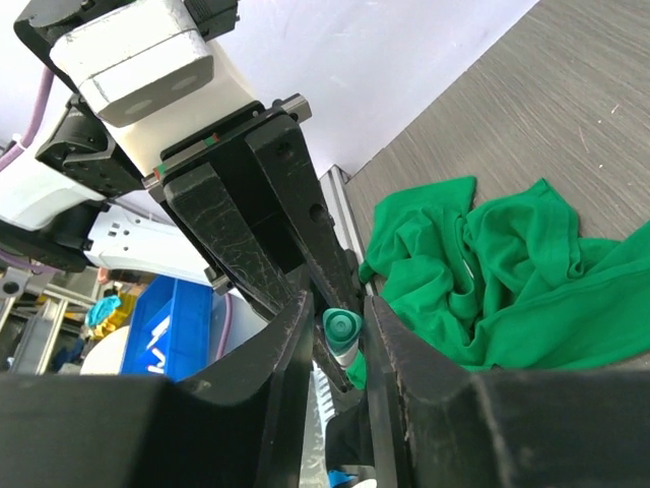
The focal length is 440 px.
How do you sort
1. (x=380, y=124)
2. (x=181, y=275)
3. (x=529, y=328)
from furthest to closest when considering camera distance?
(x=380, y=124) > (x=181, y=275) > (x=529, y=328)

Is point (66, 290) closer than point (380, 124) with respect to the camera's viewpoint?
No

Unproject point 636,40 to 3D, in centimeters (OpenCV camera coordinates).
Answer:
(32.6, -21.3, 44.2)

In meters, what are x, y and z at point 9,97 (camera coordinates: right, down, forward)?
(-0.437, -0.204, 0.627)

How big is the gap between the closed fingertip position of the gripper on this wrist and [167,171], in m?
0.09

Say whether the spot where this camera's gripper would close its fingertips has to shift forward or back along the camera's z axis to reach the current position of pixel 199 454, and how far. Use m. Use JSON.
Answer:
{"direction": "back", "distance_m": 0.105}

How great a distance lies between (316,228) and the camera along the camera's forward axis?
0.652 feet

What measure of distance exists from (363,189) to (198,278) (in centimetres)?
31.1

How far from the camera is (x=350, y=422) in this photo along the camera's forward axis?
419 millimetres

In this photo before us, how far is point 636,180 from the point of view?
381 millimetres

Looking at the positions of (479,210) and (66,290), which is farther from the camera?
(66,290)

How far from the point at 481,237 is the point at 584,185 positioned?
0.367 feet

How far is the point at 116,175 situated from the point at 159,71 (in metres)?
0.17

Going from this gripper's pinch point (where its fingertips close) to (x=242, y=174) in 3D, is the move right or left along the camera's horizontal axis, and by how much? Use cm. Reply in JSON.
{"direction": "left", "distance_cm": 4.0}

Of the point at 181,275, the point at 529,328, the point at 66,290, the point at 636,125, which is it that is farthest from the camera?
the point at 66,290

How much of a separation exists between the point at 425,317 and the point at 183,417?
0.42 meters

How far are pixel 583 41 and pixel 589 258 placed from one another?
0.956 ft

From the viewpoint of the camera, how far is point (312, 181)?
0.19m

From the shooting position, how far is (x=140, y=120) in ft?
0.58

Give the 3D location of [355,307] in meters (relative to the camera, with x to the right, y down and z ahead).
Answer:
(0.015, 0.030, 0.205)

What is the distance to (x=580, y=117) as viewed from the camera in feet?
1.49

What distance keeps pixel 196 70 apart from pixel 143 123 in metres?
0.04

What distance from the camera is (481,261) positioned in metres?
0.44

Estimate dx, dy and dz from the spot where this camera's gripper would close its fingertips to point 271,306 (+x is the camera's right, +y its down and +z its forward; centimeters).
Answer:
(-2.8, 0.9, 5.2)

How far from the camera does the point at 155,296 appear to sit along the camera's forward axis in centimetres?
99.3

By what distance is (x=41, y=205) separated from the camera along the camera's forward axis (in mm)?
406
